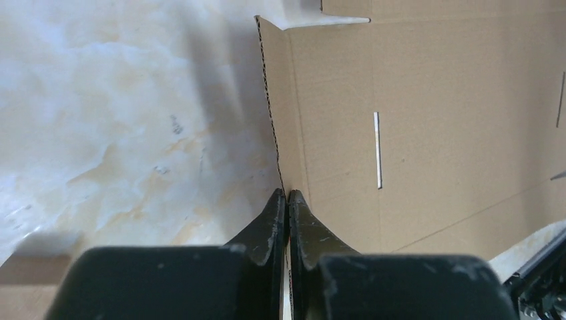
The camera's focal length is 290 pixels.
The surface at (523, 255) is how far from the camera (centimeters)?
33.8 centimeters

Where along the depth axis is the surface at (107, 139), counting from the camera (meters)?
0.142 meters

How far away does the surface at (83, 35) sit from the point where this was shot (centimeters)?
13.0 centimeters

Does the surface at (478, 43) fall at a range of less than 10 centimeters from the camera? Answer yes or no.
no

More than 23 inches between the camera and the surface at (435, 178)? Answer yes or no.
no

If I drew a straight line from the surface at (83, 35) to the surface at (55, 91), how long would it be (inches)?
1.1 inches

